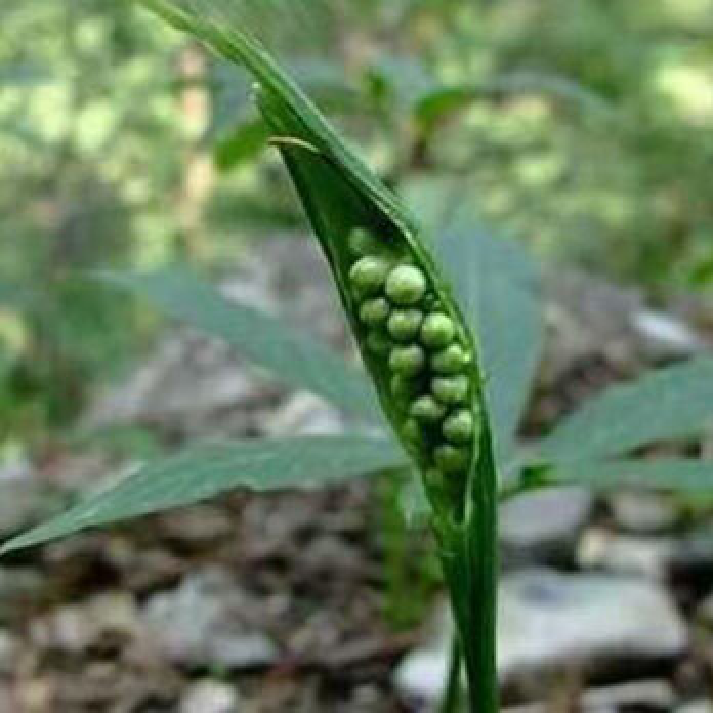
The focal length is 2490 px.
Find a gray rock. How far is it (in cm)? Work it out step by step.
Pixel: (560, 627)
Endpoints: (400, 662), (675, 605)
Size in the image = √((675 − 400)² + (662 − 605)²) = 281 px
Real size ≈ 4.4 cm
Distance = focal length × real size ÷ size in the image = 2490 × 4.4 ÷ 281 = 39.0 cm
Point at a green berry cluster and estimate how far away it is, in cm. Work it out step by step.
Pixel: (416, 355)
Endpoints: (363, 232), (464, 472)
Size in the image = √((464 − 363)² + (472 − 232)²) = 260 px
Real size ≈ 2.8 cm
Distance = focal length × real size ÷ size in the image = 2490 × 2.8 ÷ 260 = 26.8 cm
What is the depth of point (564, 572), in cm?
42.1
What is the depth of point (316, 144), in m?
0.261
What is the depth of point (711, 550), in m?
0.429
